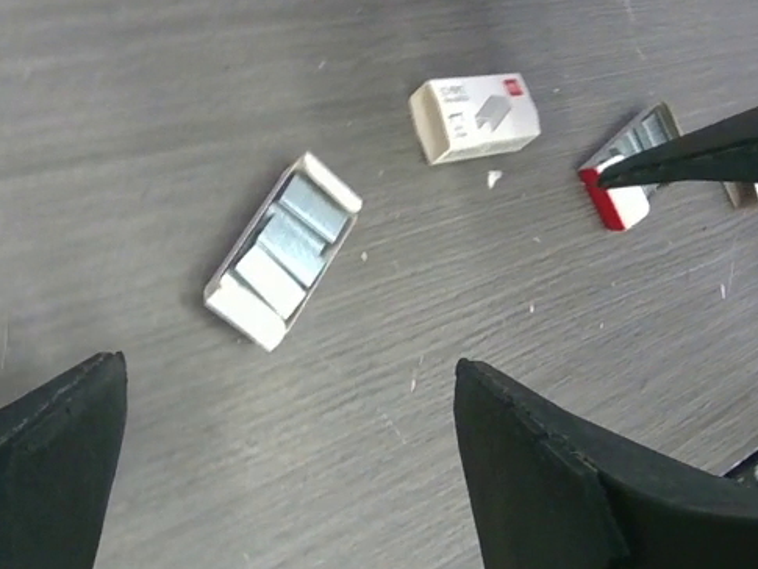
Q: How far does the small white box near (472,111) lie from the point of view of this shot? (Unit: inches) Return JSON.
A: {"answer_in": 11.1}
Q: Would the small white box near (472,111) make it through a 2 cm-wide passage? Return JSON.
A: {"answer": false}
